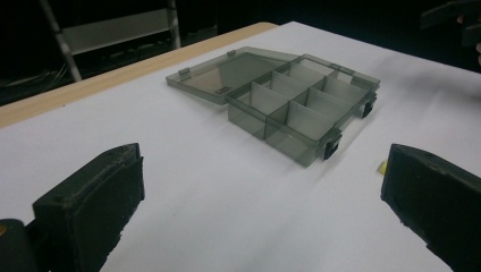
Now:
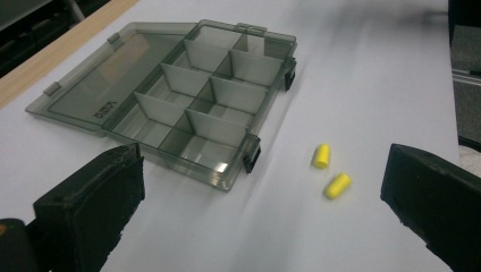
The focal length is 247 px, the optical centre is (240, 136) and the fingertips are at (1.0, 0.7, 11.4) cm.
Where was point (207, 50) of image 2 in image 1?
[307, 72]
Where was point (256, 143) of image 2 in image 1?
[338, 137]
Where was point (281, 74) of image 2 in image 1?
[363, 102]
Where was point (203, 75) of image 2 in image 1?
[305, 85]
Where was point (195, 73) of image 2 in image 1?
[298, 82]
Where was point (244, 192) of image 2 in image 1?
[318, 172]
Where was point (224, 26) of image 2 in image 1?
[321, 62]
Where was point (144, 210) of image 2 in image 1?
[236, 161]
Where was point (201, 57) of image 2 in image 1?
[300, 77]
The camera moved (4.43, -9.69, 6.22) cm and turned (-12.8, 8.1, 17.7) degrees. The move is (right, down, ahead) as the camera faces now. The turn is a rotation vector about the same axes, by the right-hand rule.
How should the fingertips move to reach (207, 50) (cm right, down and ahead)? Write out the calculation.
Match in image 1: (307, 72)
Lens distortion: small
Corrected for the turn = (307, 72) rotated by (12.8, -8.1, -17.7) degrees = (243, -2)
Parallax in y = -2 - 50 = -52 px
Pixels from centre = -2 - 136 = -138 px
Depth = (focal length * move down - pixels from centre * move ahead) / parallax = (247 * (-9.69) - (-138) * 6.22) / (-52) = (-2393.43 - (-858.36)) / (-52) = -1535.07 / (-52) = 29.5 cm
Right of the camera = (x - centre x) * depth / focal length = (207 - 240) * 29.5 / 247 = -3.9 cm
Down from the camera = (y - centre y) * depth / focal length = (50 - 136) * 29.5 / 247 = -10.3 cm
From the fingertips = (right, down, depth) - fingertips = (-3.9, -10.3, 29.5) - (1.0, 0.7, 11.4) = (-4.9, -11.0, 18.1) cm
Between the fingers? no
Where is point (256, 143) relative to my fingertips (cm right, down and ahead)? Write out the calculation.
Match in image 1: (338, 137)
Lens distortion: small
Corrected for the turn = (338, 137) rotated by (12.8, -8.1, -17.7) degrees = (290, 58)
Parallax in y = 58 - 143 = -85 px
Pixels from centre = 58 - 136 = -78 px
Depth = (focal length * move down - pixels from centre * move ahead) / parallax = (247 * (-9.69) - (-78) * 6.22) / (-85) = (-2393.43 - (-485.16)) / (-85) = -1908.27 / (-85) = 22.5 cm
Right of the camera = (x - centre x) * depth / focal length = (256 - 240) * 22.5 / 247 = 1.5 cm
Down from the camera = (y - centre y) * depth / focal length = (143 - 136) * 22.5 / 247 = 0.6 cm
From the fingertips = (right, down, depth) - fingertips = (1.5, 0.6, 22.5) - (1.0, 0.7, 11.4) = (0.5, -0.1, 11.1) cm
Between the fingers? no
